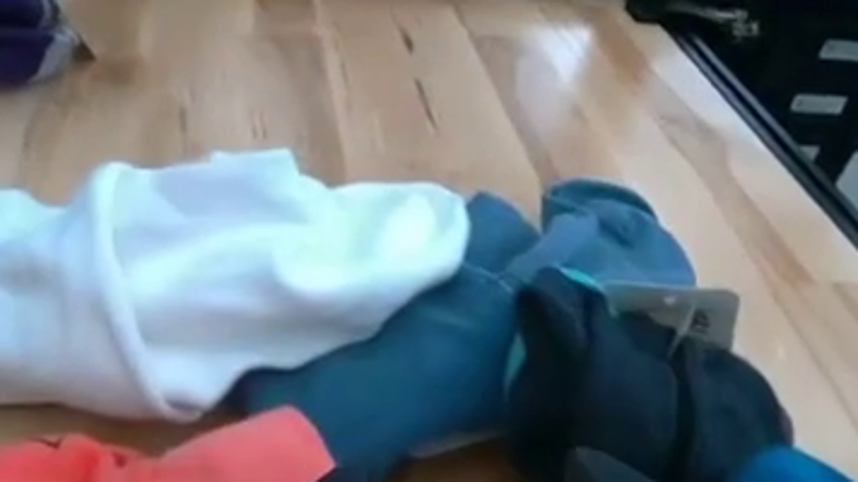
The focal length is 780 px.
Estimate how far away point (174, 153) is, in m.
0.334
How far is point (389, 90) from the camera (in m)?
0.400
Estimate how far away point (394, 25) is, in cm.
45.7
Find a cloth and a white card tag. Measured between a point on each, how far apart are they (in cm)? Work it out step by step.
Cloth: at (213, 268), depth ≈ 20.7 cm
White card tag: at (695, 309), depth ≈ 21.5 cm
Difference in the image plane ≈ 13.1 cm
Depth difference = 21.5 − 20.7 = 0.8 cm
Total distance = √(difference in the image plane² + depth difference²) = √(13.1² + 0.8²) = 13.1 cm
